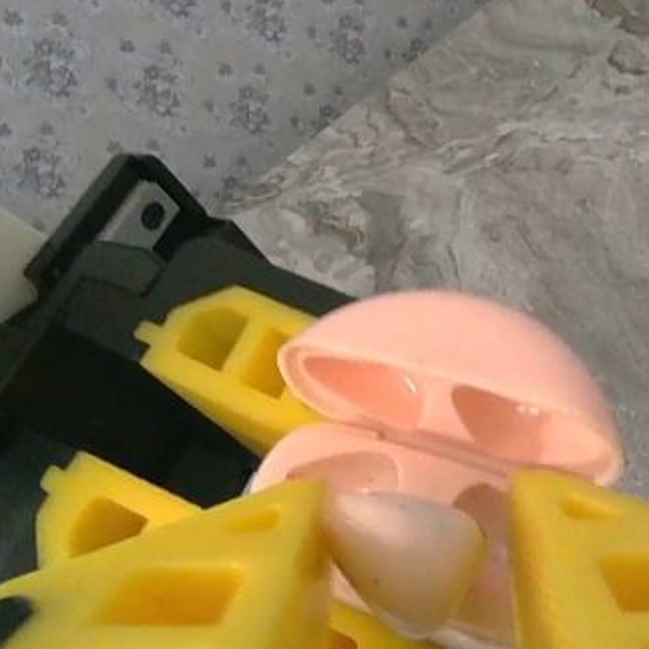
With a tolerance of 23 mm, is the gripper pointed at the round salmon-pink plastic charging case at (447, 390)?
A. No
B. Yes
B
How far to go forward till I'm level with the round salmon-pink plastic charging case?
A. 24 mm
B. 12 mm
B
